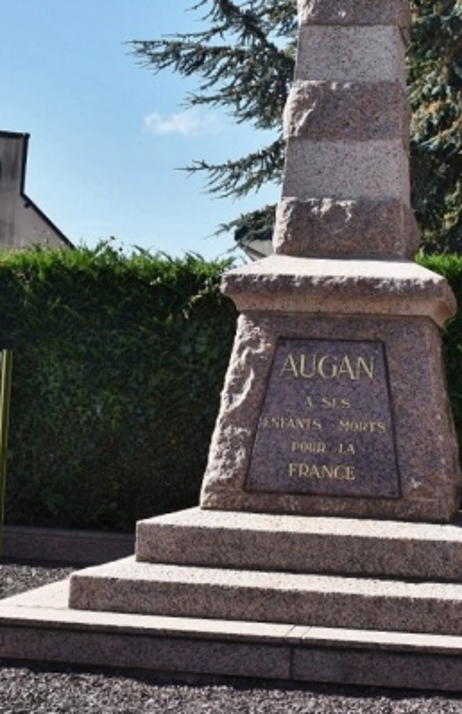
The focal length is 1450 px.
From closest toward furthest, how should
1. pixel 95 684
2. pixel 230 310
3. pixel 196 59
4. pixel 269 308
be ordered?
pixel 95 684 → pixel 269 308 → pixel 230 310 → pixel 196 59

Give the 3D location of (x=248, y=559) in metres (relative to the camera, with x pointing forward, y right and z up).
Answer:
(7.21, 0.08, -1.00)

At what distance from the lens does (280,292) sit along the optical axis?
24.7 ft

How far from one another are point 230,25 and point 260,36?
410 millimetres

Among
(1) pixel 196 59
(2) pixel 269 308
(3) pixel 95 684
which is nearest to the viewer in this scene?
(3) pixel 95 684

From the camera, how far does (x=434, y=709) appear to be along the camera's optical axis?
594 cm

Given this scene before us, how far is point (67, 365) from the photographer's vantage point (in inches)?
431

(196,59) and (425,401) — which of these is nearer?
(425,401)

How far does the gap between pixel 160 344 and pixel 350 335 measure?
3.52 metres

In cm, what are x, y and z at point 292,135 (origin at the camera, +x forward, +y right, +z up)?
(802, 34, 124)

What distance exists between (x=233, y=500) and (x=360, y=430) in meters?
0.76

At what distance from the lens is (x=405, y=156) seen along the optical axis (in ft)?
26.1

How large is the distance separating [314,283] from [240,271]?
409mm

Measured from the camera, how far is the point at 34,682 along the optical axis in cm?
635

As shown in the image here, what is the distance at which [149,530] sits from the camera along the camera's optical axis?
7304mm

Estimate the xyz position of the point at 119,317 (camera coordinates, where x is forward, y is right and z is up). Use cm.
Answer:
(1091, -84, 30)

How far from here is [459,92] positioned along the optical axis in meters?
16.7

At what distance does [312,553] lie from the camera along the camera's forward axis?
7.12 metres

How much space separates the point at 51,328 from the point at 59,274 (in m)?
0.41

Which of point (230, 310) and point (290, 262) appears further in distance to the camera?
point (230, 310)

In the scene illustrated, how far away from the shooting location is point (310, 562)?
7118 mm

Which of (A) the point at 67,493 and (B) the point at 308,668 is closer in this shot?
(B) the point at 308,668

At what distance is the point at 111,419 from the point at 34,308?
1.05 metres
